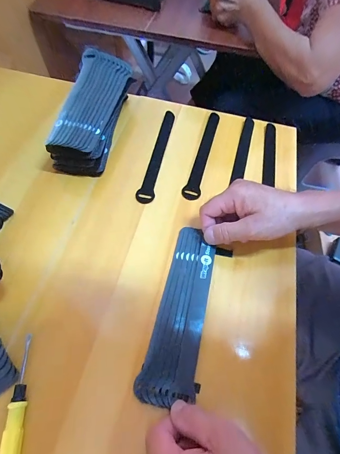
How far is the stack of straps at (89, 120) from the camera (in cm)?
41.9
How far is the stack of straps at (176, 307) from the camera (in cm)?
30.5
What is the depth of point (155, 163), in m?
0.425
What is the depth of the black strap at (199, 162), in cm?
43.7
